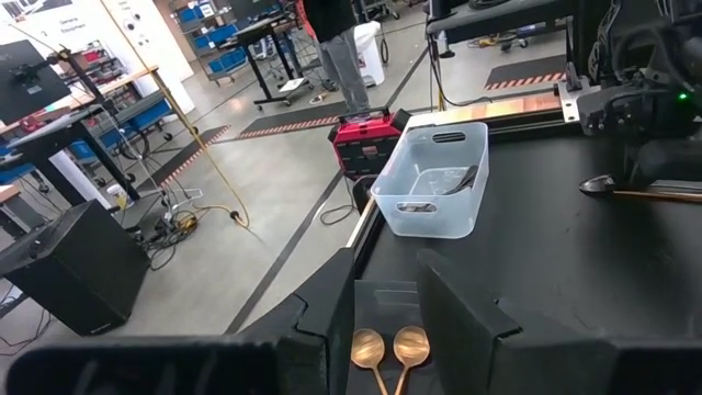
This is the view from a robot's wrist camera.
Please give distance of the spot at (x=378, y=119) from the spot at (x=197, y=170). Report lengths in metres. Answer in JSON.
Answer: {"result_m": 2.22}
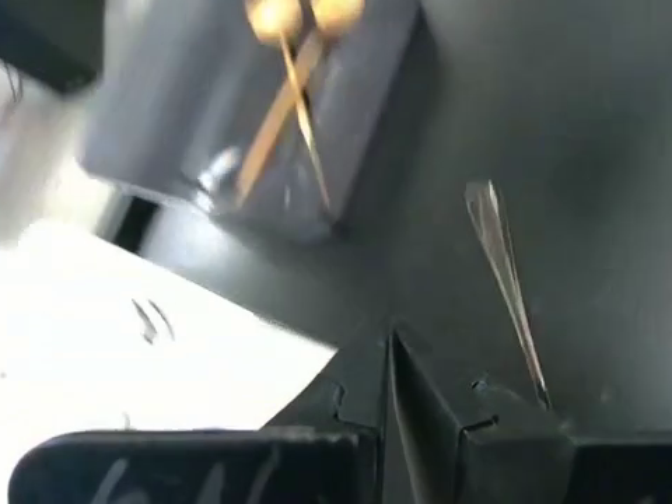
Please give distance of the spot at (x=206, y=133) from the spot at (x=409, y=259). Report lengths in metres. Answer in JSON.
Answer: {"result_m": 0.18}
